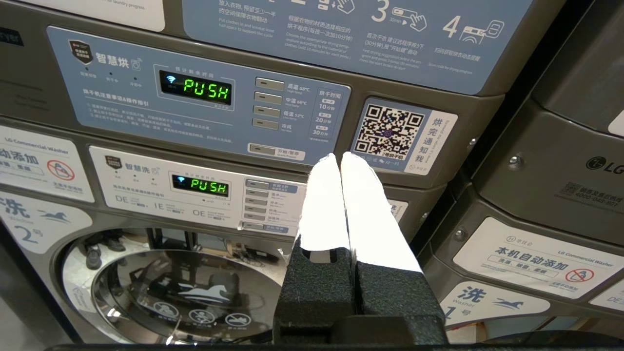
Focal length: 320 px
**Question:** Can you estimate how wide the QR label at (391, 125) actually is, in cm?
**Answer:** Approx. 6.3 centimeters.

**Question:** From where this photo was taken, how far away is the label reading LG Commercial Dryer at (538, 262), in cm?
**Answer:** Approx. 43.6 centimeters.

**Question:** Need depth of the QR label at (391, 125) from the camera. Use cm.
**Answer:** Approx. 34.0 centimeters.

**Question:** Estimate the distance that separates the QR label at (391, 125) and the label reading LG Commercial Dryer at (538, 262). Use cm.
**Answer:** Approx. 30.3 centimeters.

